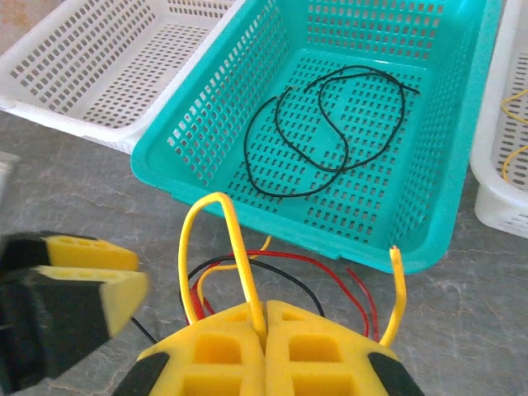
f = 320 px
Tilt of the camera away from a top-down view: 30°
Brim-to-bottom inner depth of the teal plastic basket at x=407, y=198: 11 cm
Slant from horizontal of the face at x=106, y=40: 77°
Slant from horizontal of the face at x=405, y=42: 81°
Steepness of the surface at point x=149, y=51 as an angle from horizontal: 1°
